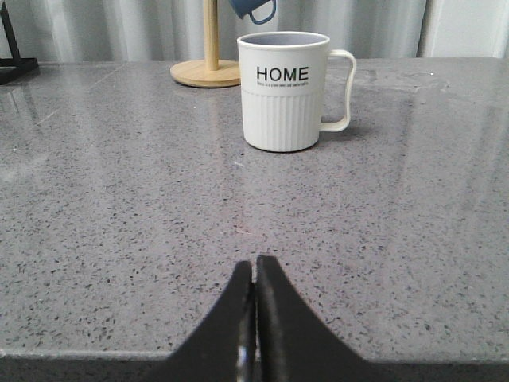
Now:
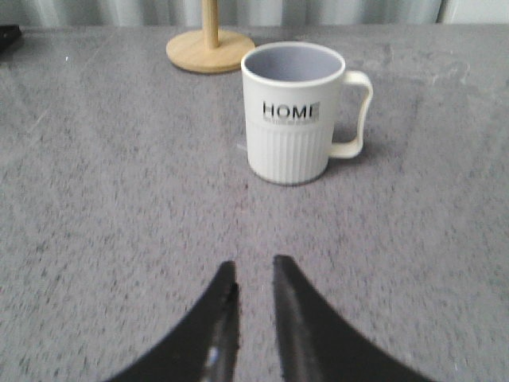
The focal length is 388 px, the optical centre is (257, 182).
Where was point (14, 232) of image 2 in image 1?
[19, 184]
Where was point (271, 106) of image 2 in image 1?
[264, 70]
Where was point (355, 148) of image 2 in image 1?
[343, 123]
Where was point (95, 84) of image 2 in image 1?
[103, 95]
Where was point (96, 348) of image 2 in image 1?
[92, 256]
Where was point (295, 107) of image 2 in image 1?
[286, 69]
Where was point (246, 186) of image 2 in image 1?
[242, 154]
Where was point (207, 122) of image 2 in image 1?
[207, 116]
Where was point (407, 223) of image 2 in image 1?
[394, 175]
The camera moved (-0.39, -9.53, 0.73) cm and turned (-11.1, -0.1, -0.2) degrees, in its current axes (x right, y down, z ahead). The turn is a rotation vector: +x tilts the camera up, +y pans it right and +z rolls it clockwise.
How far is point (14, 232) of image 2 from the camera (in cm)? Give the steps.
In image 1: (19, 184)
Lens distortion: small
With the camera's turn undone = (19, 184) rotated by (11.1, 0.1, 0.2) degrees = (16, 107)
Disparity in y = 107 − 232 = -125 px
Pixels from centre = 107 − 182 = -75 px
Depth = (focal length × move down − pixels from centre × move ahead) / disparity = (388 × (-9.53) − (-75) × 0.73) / (-125) = (-3697.64 − (-54.75)) / (-125) = -3642.89 / (-125) = 29.1 cm
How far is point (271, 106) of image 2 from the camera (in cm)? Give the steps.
In image 1: (264, 70)
Lens distortion: small
With the camera's turn undone = (264, 70) rotated by (11.1, 0.1, 0.2) degrees = (266, -17)
Disparity in y = -17 − 106 = -123 px
Pixels from centre = -17 − 182 = -199 px
Depth = (focal length × move down − pixels from centre × move ahead) / disparity = (388 × (-9.53) − (-199) × 0.73) / (-123) = (-3697.64 − (-145.27)) / (-123) = -3552.37 / (-123) = 28.9 cm
